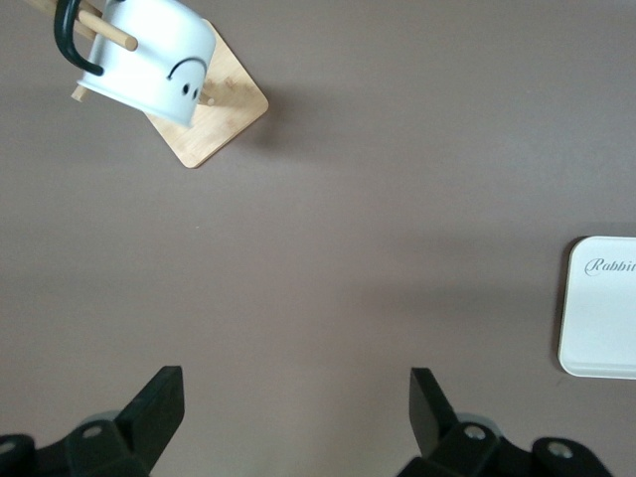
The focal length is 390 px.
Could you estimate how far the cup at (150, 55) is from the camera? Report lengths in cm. About 28.7 cm from the camera.
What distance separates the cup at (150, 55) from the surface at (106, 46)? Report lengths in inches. About 1.2 in, straight-line.
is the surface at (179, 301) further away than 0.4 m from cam Yes.
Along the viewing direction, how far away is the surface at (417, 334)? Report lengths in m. Estimated at 0.610 m.
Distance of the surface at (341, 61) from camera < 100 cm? Yes.
